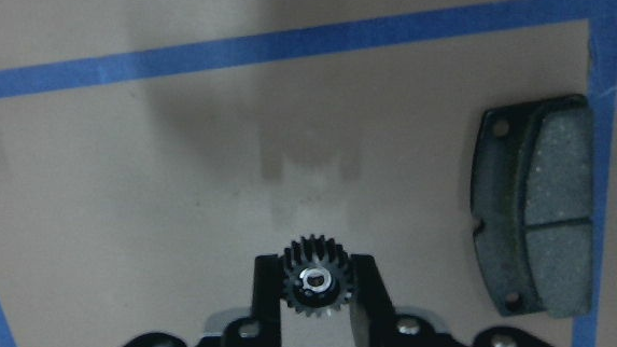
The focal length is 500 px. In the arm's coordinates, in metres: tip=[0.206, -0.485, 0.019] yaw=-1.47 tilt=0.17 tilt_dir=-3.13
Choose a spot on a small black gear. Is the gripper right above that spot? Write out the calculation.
Small black gear: at (317, 265)
Spot straight below the gripper: (314, 285)
Error right in the picture ~ 0.000 m
Error up in the picture ~ 0.014 m
Picture right, in the arm's axes = (cos(yaw), sin(yaw)) = (cos(-1.47), sin(-1.47)) = (0.101, -0.995)
Picture up, in the arm's axes = (-sin(yaw), cos(yaw)) = (0.995, 0.101)
Move = error right * picture right + error up * picture up = 0.000 * (0.101, -0.995) + 0.014 * (0.995, 0.101) = (0.014, 0.001) m
Target = tip + move = (0.206, -0.485) + (0.014, 0.001) = (0.220, -0.484) m
Length of the move = sqrt(0.014**2 + 0.001**2) = 0.014 m
Lined up (within 0.02 m)? 0.014 < 0.02, so yes
